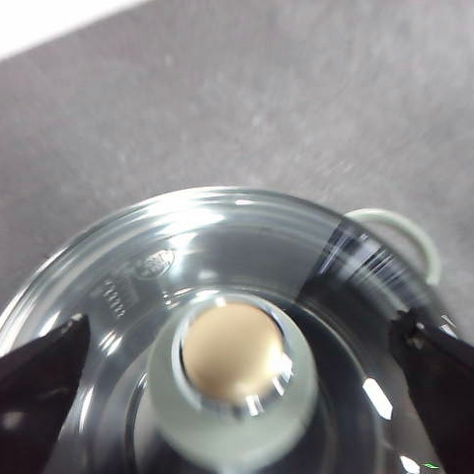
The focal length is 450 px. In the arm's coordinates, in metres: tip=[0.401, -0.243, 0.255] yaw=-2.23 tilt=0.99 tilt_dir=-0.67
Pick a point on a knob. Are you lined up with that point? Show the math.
Knob: pixel (235, 379)
Where the gripper would land if lowered straight down: (241, 378)
Error right in the image ~ -0.002 m
Error up in the image ~ 0.000 m
Image right, in the arm's axes = (cos(yaw), sin(yaw)) = (cos(-2.23), sin(-2.23)) = (-0.612, -0.790)
Image up, in the arm's axes = (-sin(yaw), cos(yaw)) = (0.790, -0.612)
Move = error right * image right + error up * image up = -0.002 * (-0.612, -0.790) + 0.000 * (0.790, -0.612) = (0.001, 0.002) m
Target = tip + move = (0.401, -0.243) + (0.001, 0.002) = (0.402, -0.241) m
Length of the move = sqrt(0.001**2 + 0.002**2) = 0.002 m
Lined up (within 0.02 m)? 0.002 < 0.02, so yes
